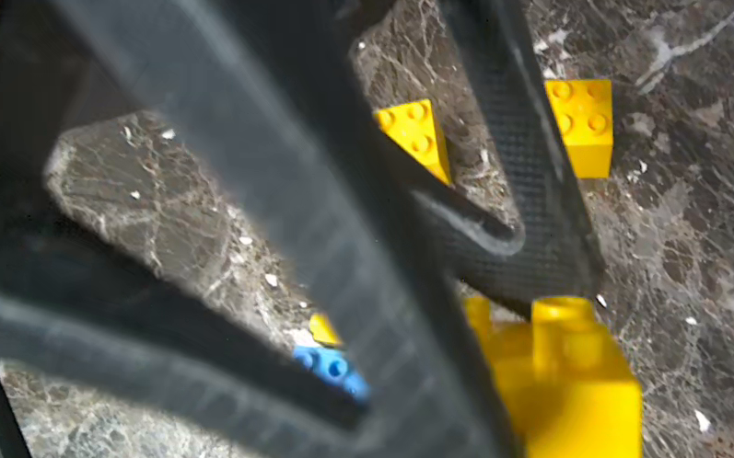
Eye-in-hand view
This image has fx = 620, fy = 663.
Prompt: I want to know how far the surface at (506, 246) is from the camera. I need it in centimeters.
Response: about 10.2 centimeters

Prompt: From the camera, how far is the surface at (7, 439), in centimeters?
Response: about 35.8 centimeters

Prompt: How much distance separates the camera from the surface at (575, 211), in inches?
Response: about 3.7 inches

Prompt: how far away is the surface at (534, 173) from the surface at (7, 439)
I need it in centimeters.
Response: about 34.6 centimeters

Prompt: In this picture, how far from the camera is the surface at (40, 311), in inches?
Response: about 2.8 inches

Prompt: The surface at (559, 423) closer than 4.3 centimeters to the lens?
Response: nope

